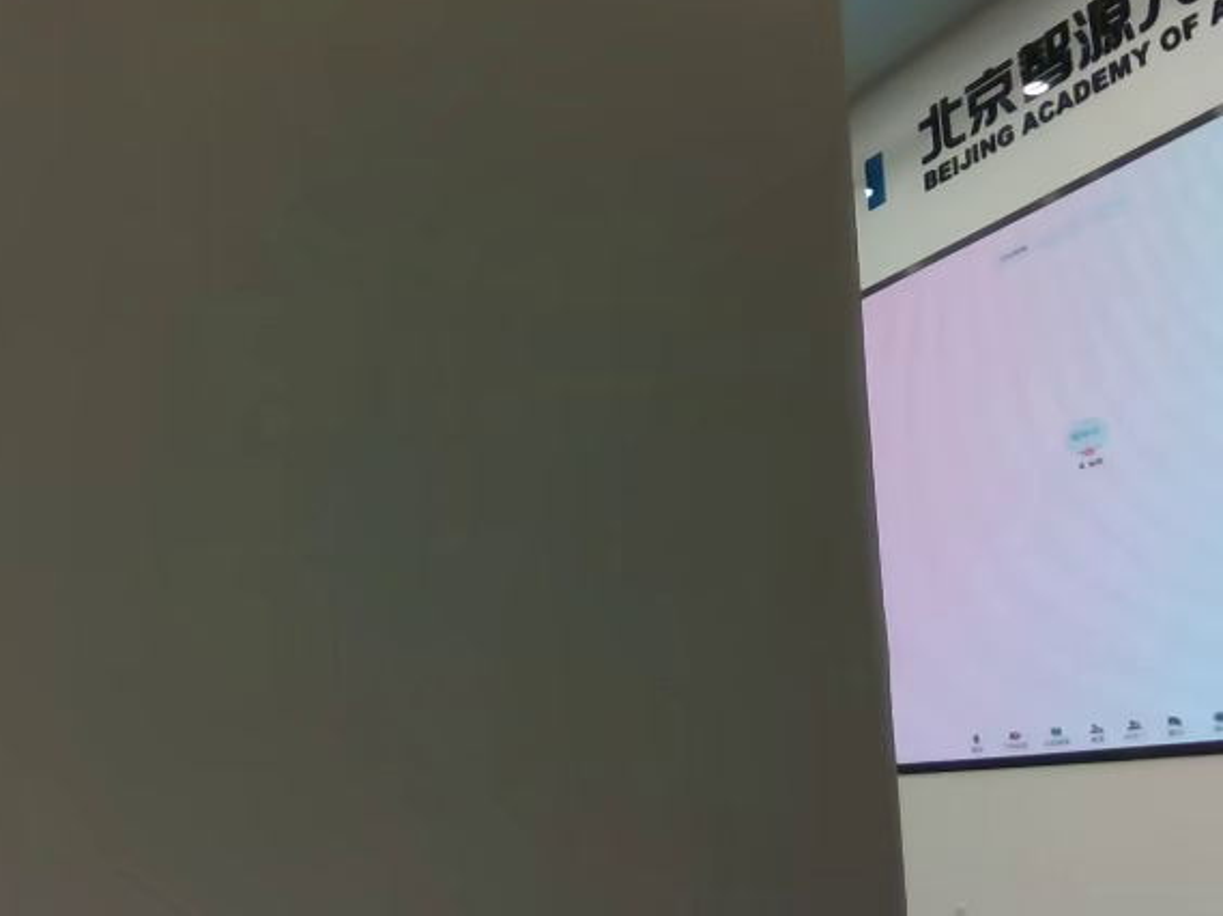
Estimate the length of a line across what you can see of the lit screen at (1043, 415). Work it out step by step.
True size ≈ 236.0 cm
Opposite edges: (1043, 209), (1043, 760)
Size in the image = 760 − 209 = 551 px
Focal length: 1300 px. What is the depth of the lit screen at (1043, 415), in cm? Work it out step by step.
Distance from the camera = focal length × true size ÷ size in the image = 1300 × 236.0 ÷ 551 = 556.8 cm
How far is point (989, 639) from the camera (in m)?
5.82
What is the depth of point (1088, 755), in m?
5.38
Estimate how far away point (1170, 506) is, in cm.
504.3
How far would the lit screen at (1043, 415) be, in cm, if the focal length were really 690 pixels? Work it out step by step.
Distance from the camera = focal length × true size ÷ size in the image = 690 × 236.0 ÷ 551 = 295.5 cm
